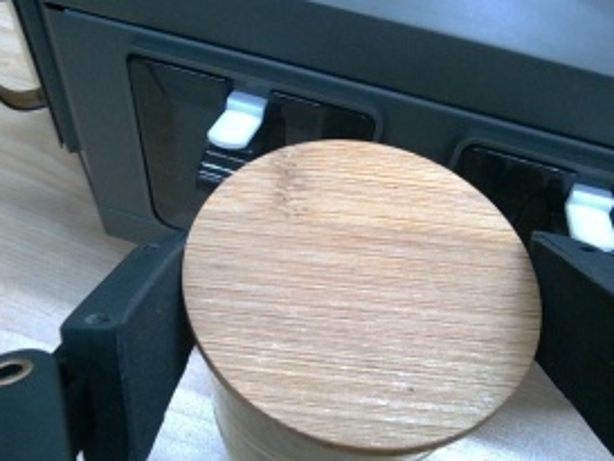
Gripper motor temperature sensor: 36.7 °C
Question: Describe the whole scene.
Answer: A gripper with two dark fingers is around a round container topped with a wood-grain lid. Behind it is a dark appliance or cabinet with glossy black panels and pale levers. Everything sits on a light wood-grain surface.

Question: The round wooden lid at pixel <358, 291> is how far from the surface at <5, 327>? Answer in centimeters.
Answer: Just about 20.1cm.

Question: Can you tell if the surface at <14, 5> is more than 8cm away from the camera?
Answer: yes

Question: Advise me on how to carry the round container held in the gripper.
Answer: Keep it upright and support the body rather than just the top, since the lid may come off.

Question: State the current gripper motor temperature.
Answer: 36.7 °C

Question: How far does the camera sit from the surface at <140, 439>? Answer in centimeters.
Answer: About 7.1cm from the camera.

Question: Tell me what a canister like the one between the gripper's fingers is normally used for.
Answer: Storing dry food or small items

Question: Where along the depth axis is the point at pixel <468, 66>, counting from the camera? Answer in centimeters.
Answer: It's about 13.2cm away.

